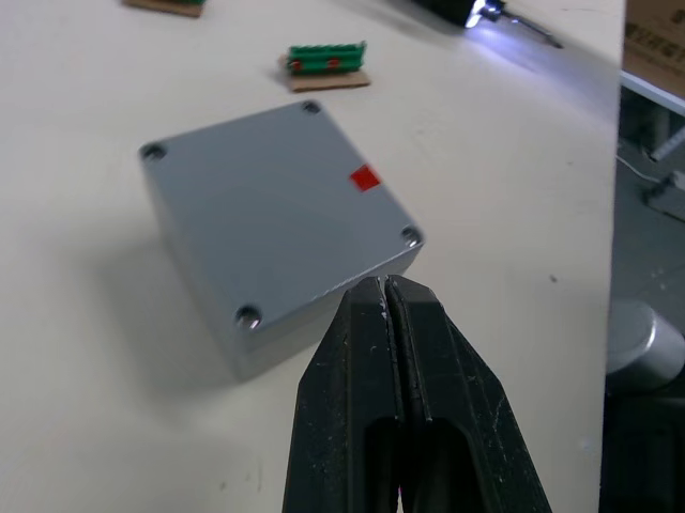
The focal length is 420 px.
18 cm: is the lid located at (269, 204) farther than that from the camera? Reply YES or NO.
NO.

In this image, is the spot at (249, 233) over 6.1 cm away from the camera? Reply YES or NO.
YES.

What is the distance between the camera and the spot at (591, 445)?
17.6 cm.

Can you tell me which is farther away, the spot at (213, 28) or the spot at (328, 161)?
The spot at (213, 28).

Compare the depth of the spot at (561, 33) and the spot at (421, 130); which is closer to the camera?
The spot at (421, 130).

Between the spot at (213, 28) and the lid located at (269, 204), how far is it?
17.9 cm.

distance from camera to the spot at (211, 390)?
15.1 cm.

